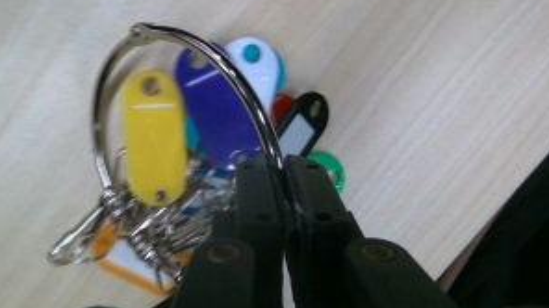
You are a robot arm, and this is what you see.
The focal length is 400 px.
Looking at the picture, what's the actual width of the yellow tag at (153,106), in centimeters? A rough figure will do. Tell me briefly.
About 2 centimeters.
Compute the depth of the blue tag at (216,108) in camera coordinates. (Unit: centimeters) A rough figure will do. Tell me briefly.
Depth: 13 centimeters.
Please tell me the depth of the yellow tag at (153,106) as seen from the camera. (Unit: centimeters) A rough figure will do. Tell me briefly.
Depth: 14 centimeters.
